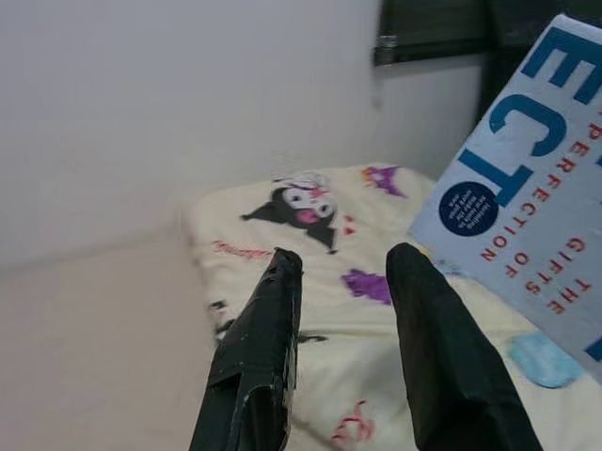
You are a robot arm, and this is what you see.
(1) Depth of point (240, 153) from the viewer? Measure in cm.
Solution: 89.1 centimeters
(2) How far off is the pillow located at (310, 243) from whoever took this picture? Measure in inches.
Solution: 30.4 inches
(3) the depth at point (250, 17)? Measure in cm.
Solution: 78.9 centimeters
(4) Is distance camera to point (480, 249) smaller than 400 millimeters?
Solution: Yes
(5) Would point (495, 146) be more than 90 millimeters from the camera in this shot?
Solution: Yes
